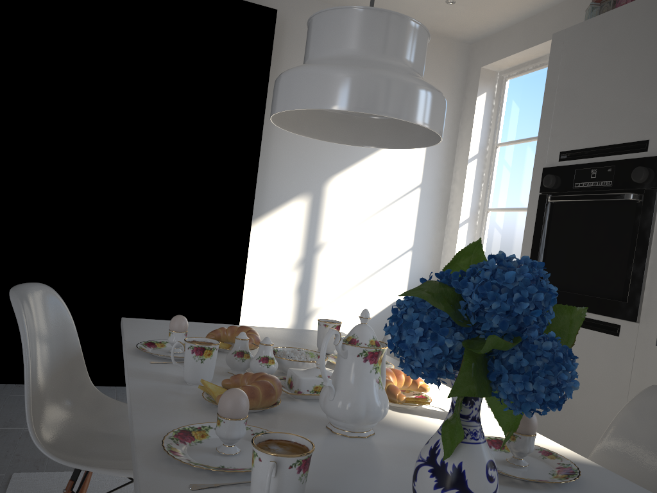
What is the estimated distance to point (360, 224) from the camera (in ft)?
13.2

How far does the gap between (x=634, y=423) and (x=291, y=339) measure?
1.05 meters

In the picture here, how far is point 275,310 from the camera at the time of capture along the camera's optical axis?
3856 mm

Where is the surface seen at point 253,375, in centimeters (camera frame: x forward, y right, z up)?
(116, -15, -22)

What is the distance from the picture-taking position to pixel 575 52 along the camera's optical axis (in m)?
2.51

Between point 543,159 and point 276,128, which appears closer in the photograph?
point 543,159

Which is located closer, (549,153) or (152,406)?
(152,406)

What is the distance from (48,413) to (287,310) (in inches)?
97.0

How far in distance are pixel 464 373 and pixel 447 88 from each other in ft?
12.7

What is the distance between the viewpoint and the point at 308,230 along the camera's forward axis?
12.7 ft

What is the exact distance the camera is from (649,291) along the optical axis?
2047mm

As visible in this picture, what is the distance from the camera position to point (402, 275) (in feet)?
13.7

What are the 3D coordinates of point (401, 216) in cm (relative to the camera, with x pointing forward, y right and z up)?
(413, 53, 38)

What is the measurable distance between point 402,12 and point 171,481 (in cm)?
368

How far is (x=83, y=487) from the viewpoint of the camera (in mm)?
1611

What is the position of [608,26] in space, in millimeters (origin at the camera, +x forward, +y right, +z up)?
(2346, 1155, 998)

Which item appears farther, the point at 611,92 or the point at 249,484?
the point at 611,92

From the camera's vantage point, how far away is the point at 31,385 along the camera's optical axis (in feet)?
4.26

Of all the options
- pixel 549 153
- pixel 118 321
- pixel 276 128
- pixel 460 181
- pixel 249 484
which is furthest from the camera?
pixel 460 181

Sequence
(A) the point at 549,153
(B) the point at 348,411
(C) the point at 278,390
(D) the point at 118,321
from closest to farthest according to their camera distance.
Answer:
(B) the point at 348,411 → (C) the point at 278,390 → (A) the point at 549,153 → (D) the point at 118,321

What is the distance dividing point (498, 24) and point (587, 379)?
8.41 feet

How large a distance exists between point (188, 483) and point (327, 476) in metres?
0.20

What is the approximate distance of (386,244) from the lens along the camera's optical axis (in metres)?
4.11
